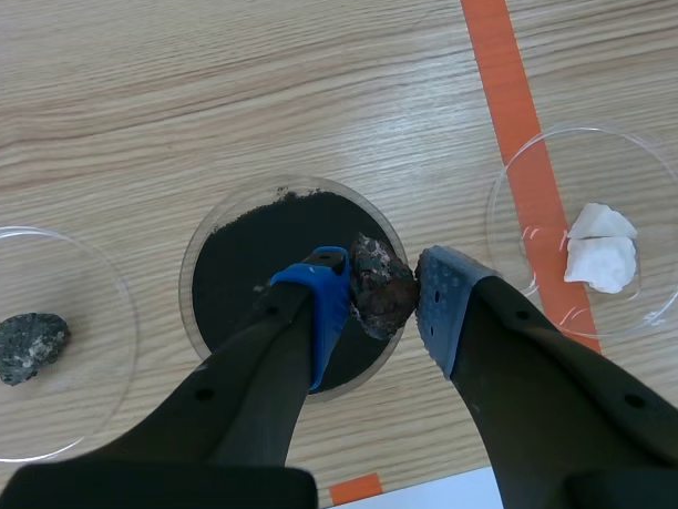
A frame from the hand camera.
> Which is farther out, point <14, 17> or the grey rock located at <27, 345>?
Point <14, 17> is further away.
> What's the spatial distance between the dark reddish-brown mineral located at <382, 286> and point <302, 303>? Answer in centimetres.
roughly 3.8 cm
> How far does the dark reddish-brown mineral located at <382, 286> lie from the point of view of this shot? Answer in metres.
It's roughly 0.138 m from the lens.
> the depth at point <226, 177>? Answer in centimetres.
About 19.2 cm from the camera.
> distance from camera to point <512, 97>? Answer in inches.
Depth: 7.9 in.
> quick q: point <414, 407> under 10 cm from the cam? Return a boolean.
False
